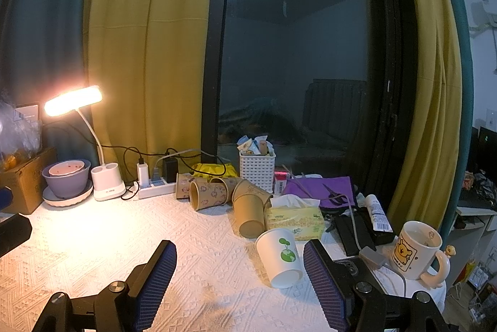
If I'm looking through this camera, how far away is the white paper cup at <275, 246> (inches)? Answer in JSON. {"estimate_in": 13.1}
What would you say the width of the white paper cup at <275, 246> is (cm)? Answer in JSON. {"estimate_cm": 5.7}
